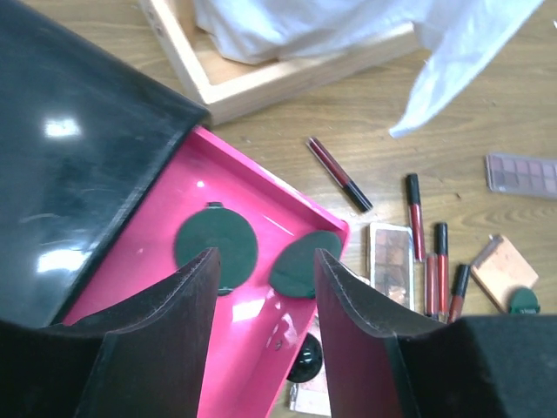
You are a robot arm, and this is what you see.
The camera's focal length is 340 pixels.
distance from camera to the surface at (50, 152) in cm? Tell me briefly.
Maybe 15.4 centimeters.
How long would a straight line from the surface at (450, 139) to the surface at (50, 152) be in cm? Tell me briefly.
About 43.4 centimeters apart.
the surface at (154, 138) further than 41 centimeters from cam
No
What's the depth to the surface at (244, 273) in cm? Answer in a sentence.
It's about 21.2 centimeters away.
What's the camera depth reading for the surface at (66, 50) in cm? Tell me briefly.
Somewhere near 17.2 centimeters.
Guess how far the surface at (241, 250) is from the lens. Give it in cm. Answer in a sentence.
The surface at (241, 250) sits about 21.3 centimeters away.
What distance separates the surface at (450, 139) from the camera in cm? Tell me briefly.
Roughly 43.5 centimeters.
